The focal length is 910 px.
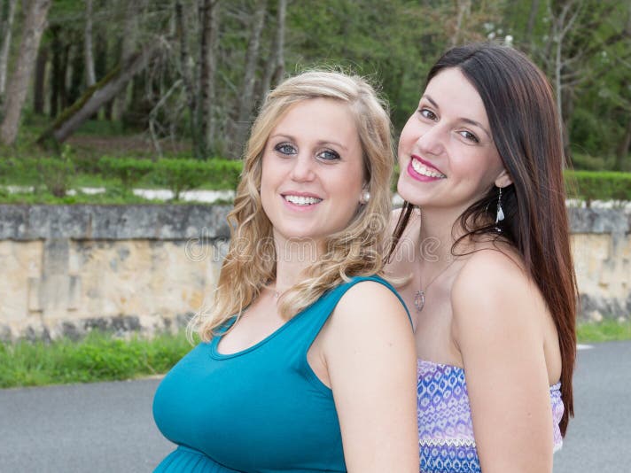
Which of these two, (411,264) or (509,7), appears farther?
(509,7)

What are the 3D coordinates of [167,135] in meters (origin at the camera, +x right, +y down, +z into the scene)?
(-4.26, -2.91, 26.22)

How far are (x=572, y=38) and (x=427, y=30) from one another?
10.2 m

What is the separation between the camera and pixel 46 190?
9.39 m

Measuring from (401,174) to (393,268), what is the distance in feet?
1.37

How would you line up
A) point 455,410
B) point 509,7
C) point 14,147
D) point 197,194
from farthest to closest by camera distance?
point 509,7, point 14,147, point 197,194, point 455,410

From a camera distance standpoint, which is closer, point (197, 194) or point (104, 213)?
point (104, 213)

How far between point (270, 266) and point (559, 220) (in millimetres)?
966

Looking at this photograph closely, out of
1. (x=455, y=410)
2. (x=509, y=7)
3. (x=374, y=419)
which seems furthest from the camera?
(x=509, y=7)

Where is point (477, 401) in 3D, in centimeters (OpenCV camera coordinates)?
(43, 44, 241)

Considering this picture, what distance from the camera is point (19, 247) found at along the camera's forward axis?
824 centimetres

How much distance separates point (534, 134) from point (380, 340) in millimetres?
820

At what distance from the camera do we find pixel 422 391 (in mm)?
2712

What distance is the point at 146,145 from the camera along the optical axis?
27.8m

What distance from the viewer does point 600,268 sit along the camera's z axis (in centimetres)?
1161

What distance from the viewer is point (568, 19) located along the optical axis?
32.4 meters

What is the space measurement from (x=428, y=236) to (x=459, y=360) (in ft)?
1.83

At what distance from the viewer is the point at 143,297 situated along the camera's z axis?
884 centimetres

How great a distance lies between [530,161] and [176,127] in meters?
23.2

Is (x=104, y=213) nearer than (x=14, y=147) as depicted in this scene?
Yes

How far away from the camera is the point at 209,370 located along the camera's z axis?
260 cm

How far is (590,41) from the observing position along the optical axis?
32.8 metres

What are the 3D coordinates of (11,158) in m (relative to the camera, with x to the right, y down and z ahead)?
(-3.32, -0.86, 9.98)
